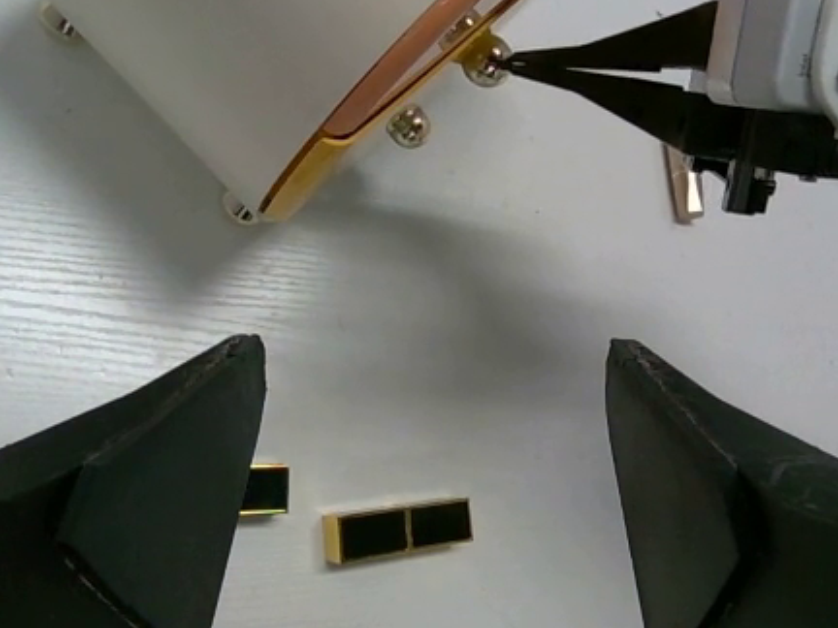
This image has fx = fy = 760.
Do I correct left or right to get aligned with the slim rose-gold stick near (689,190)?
Right.
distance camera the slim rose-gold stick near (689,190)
55.3 centimetres.
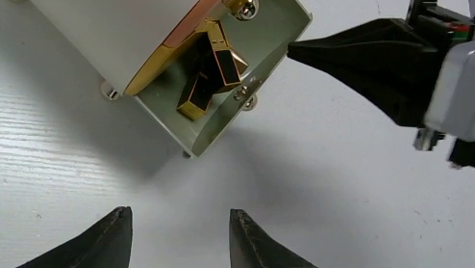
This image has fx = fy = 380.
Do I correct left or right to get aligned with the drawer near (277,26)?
Right.
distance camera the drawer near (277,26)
38.8 centimetres.
